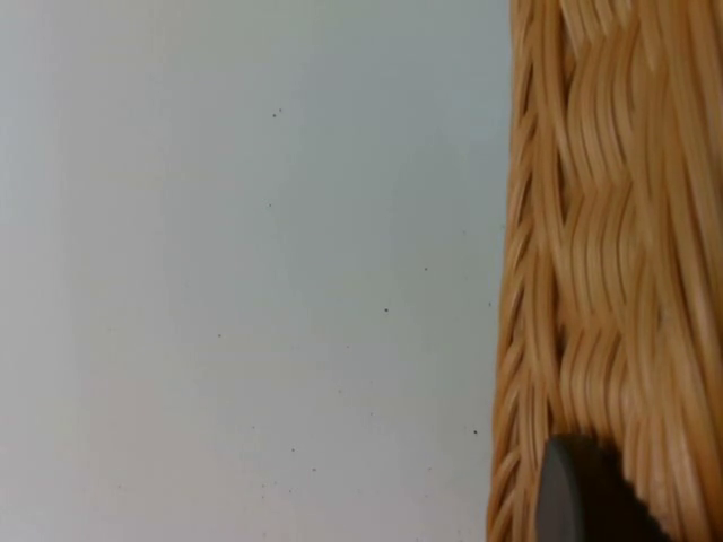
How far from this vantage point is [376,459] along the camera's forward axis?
0.784ft

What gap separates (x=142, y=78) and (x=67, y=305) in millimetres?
81

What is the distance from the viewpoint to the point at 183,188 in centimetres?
23.5

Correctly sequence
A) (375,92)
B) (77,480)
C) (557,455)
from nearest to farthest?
(557,455), (77,480), (375,92)

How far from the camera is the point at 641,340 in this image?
0.341 feet

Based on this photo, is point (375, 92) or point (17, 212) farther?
point (375, 92)

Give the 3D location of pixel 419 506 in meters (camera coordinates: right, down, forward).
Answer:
(0.019, 0.077, 0.240)

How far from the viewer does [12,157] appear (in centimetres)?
21.9

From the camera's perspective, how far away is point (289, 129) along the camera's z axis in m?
0.251

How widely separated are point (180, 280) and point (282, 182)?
0.165 feet

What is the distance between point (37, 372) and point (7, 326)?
0.053 ft

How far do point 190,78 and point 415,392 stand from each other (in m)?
0.135

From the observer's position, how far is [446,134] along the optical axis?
26.9cm

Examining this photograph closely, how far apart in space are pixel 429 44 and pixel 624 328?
197 mm

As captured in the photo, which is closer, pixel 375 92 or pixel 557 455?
pixel 557 455

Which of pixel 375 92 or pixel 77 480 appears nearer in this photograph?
pixel 77 480

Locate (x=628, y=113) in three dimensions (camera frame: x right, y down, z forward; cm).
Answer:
(4.3, -2.8, 11.4)

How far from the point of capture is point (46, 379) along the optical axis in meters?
0.212

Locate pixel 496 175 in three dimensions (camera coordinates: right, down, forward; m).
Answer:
(0.051, -0.042, 0.269)

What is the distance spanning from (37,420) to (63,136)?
90 millimetres

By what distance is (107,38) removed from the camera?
0.235m

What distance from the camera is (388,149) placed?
262 mm

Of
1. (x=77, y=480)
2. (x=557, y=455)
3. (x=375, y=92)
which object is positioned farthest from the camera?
(x=375, y=92)
